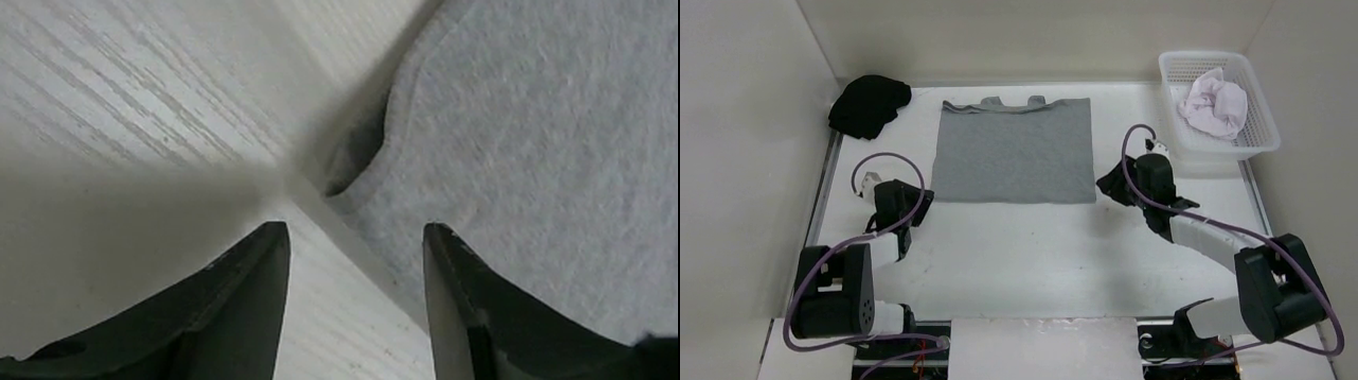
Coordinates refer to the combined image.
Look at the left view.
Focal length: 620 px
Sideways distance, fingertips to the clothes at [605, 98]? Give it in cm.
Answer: right: 11.0
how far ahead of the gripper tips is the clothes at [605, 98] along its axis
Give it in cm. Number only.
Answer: 11.8
